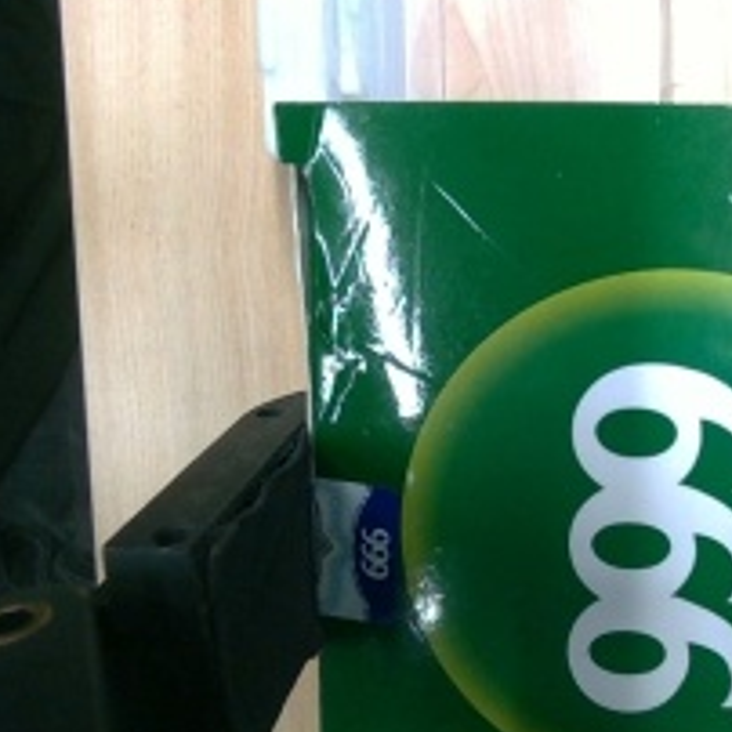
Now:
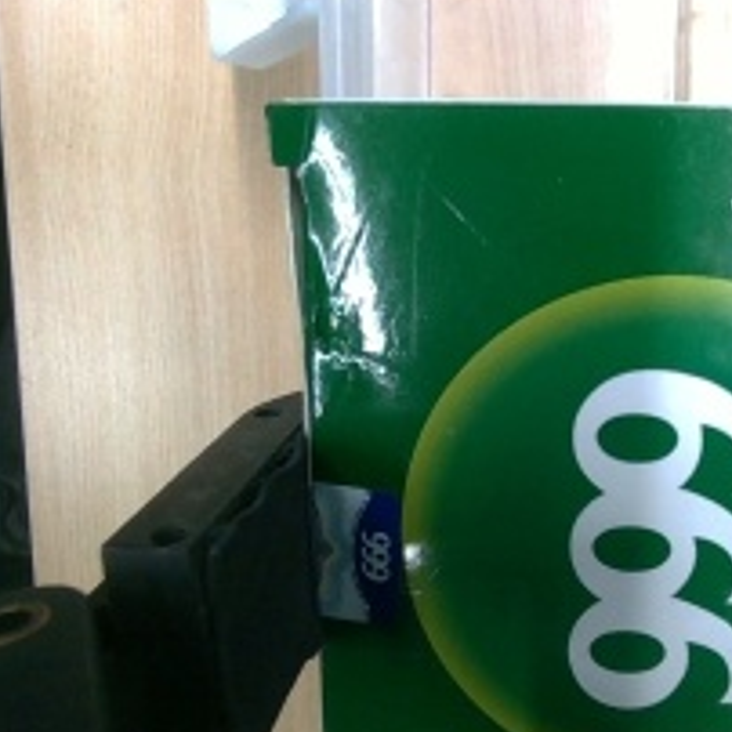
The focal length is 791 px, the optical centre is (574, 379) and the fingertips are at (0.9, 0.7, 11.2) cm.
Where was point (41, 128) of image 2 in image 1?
[107, 212]
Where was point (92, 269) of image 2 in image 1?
[152, 334]
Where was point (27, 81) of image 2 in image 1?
[95, 172]
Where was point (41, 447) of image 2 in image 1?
[107, 494]
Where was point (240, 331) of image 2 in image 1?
[282, 383]
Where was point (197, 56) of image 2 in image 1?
[244, 143]
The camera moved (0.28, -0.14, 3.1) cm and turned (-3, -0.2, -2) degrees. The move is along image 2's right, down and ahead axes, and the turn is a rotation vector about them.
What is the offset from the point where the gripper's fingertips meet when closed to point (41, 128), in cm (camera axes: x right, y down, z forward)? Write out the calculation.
In image 1: (107, 212)
Lens distortion: small
With the camera's turn undone = (107, 212) rotated by (3, 0.2, 2) degrees = (112, 152)
Shift in x = 112 − 41 = 71 px
Pixels from centre = 112 − 574 = -462 px
Depth = (focal length × move right − pixels from centre × move ahead) / shift = (791 × 0.28 − (-462) × 3.1) / 71 = (221.48 − (-1432.2)) / 71 = 1653.68 / 71 = 23.3 cm
Right of the camera ≈ -15.9 cm
Down from the camera ≈ -7.5 cm
Offset = (right, down, depth) − fingertips = (-15.9, -7.5, 23.3) − (0.9, 0.7, 11.2) = (-16.8, -8.2, 12.1) cm
If I closed now, would that point be between the fingertips? no
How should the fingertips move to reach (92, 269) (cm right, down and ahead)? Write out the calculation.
In image 1: (152, 334)
Lens distortion: small
With the camera's turn undone = (152, 334) rotated by (3, 0.2, 2) degrees = (156, 278)
Shift in x = 156 − 92 = 64 px
Pixels from centre = 156 − 574 = -418 px
Depth = (focal length × move right − pixels from centre × move ahead) / shift = (791 × 0.28 − (-418) × 3.1) / 64 = (221.48 − (-1295.8)) / 64 = 1517.28 / 64 = 23.7 cm
Right of the camera ≈ -14.6 cm
Down from the camera ≈ -3.3 cm
Offset = (right, down, depth) − fingertips = (-14.6, -3.3, 23.7) − (0.9, 0.7, 11.2) = (-15.5, -4.0, 12.5) cm
If I closed now, would that point be between the fingertips? no
